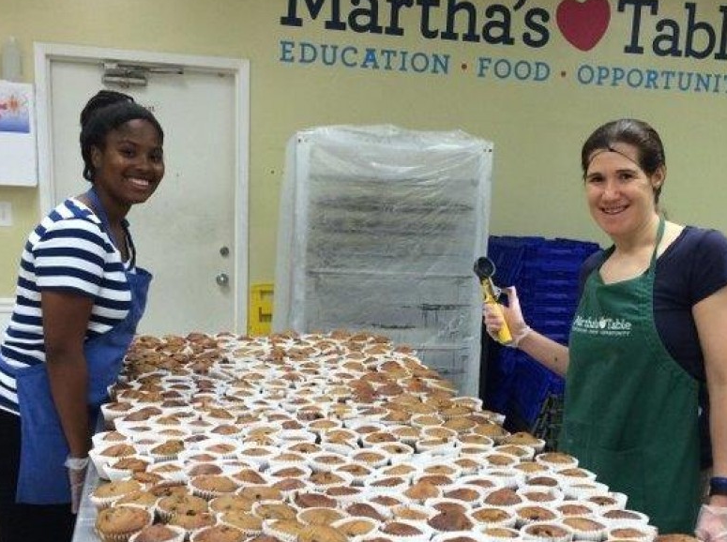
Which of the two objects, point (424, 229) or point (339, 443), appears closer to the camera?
point (339, 443)

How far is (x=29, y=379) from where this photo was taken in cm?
151

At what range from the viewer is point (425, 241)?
3231mm

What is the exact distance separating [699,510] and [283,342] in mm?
1419

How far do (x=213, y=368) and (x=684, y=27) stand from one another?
12.1ft

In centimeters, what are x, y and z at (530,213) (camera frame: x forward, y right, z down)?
(403, 107, -37)

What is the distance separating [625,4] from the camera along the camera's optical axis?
3.90 m

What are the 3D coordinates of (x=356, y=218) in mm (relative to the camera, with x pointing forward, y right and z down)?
(3186, -33, -267)

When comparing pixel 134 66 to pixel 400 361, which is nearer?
pixel 400 361

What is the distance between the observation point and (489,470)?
1.34 m

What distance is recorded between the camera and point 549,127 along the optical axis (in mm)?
3970

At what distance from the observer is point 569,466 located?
1.36m

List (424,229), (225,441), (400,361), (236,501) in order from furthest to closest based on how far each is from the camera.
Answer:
(424,229) > (400,361) > (225,441) > (236,501)

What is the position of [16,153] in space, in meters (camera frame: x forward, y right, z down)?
(3.42, -1.85, -0.63)

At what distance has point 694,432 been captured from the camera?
4.71 ft

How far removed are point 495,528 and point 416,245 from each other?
2.21m

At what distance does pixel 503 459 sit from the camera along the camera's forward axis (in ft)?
4.55

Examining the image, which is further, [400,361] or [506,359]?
[506,359]

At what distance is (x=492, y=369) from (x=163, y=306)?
2.01 m

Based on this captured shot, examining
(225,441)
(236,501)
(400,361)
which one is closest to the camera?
(236,501)

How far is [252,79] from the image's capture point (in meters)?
3.64

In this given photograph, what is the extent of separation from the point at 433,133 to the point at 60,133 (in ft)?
6.85

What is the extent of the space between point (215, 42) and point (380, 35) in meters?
0.95
